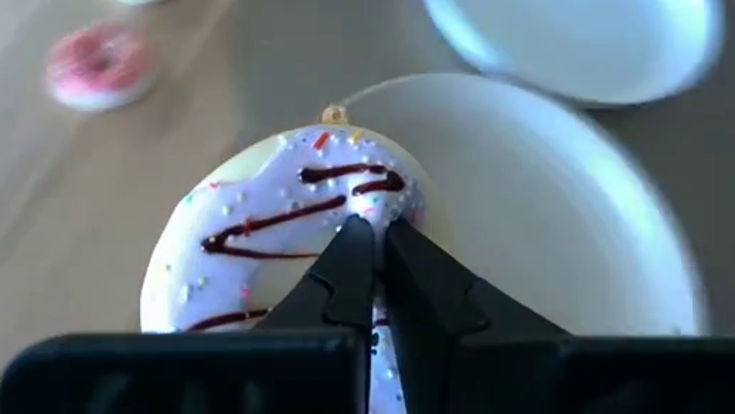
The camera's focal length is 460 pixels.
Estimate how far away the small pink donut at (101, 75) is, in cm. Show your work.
Real span ≈ 4.6 cm
Edges: (87, 27), (111, 108)
Span in the image = √((111 - 87)² + (108 - 27)²) = 84 px
Distance from the camera = focal length × real span / span in the image = 460 × 4.6 / 84 = 25.2 cm
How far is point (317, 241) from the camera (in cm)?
10.6
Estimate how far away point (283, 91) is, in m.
0.258
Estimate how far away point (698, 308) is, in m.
0.232
